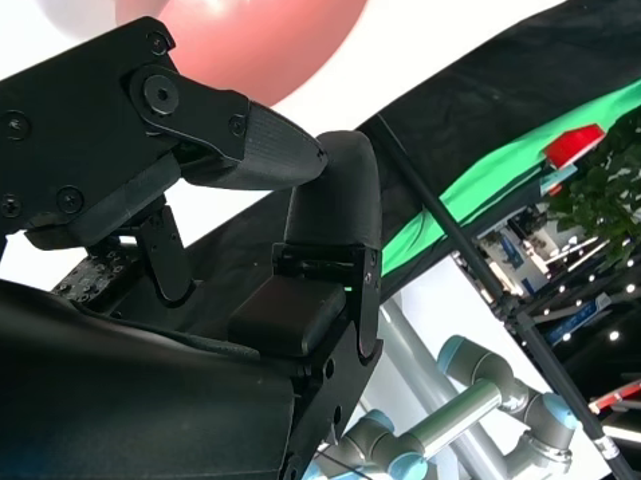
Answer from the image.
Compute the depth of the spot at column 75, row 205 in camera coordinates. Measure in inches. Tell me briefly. 3.0 inches, roughly.
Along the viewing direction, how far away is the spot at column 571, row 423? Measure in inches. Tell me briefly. 38.4 inches from the camera.
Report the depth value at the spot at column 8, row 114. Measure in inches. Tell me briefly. Looks like 2.7 inches.
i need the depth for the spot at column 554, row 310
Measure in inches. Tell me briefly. It's roughly 205.2 inches from the lens.
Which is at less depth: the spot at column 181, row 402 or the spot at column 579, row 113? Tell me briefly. The spot at column 181, row 402 is in front.
